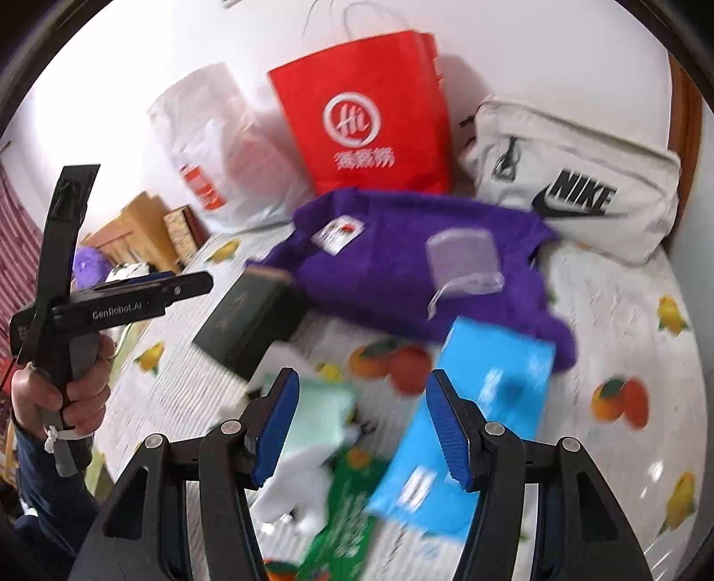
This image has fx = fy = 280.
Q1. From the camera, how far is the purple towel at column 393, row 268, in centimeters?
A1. 33.5 centimeters from the camera.

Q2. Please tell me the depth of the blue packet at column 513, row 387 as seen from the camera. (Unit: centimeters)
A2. Its depth is about 16.2 centimeters.

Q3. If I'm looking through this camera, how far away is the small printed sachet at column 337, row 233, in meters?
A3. Depth: 0.402 meters.

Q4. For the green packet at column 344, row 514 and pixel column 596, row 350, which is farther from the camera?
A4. Pixel column 596, row 350, it's more distant.

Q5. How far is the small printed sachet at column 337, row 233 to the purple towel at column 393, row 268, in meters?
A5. ~0.118 meters

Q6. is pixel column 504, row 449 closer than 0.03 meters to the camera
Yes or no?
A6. no

